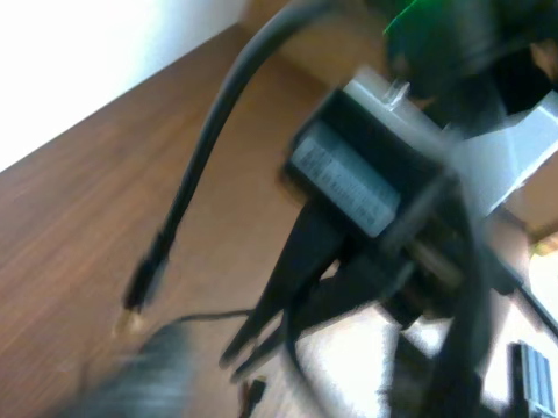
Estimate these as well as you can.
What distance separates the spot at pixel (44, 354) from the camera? The spot at pixel (44, 354) sits about 14.2 in away.
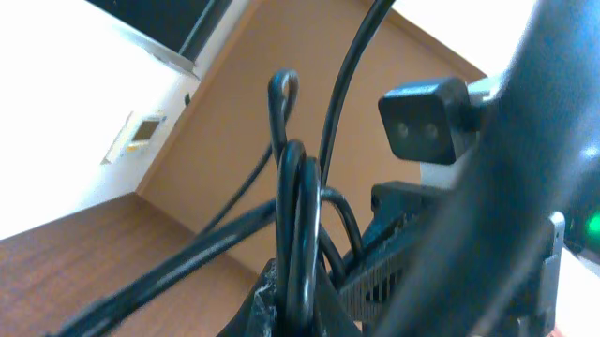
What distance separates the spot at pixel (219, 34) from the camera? The spot at pixel (219, 34) sits about 32.3 in away.
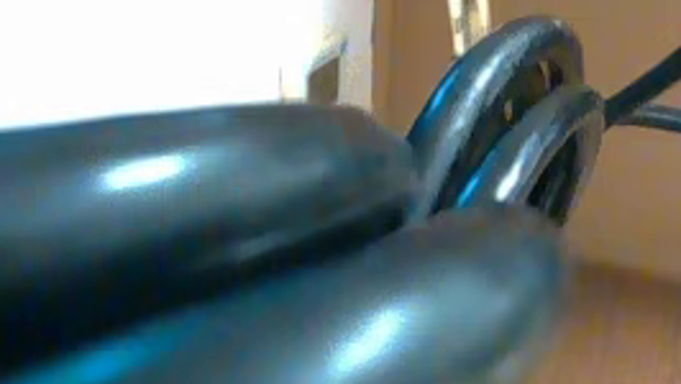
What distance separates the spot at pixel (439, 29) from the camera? The spot at pixel (439, 29) sits about 38.5 in away.
